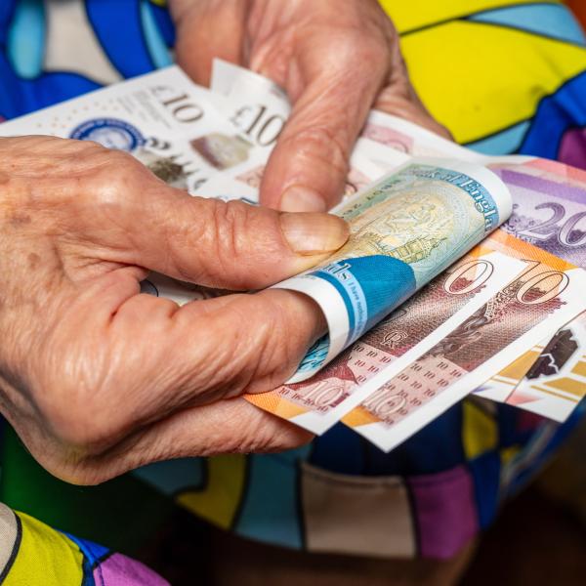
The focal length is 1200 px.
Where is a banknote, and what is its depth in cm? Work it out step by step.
Position in the image: (394, 341)
Endpoints: (284, 417), (509, 257)
Apparent size = sqrt((509 - 284)**2 + (417 - 257)**2) = 276 px
Physical size ~ 6.9 cm
Depth = focal length * physical size / apparent size = 1200 * 6.9 / 276 = 30.0 cm
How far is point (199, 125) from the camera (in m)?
0.38
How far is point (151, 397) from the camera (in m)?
0.27
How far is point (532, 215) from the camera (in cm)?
33.0
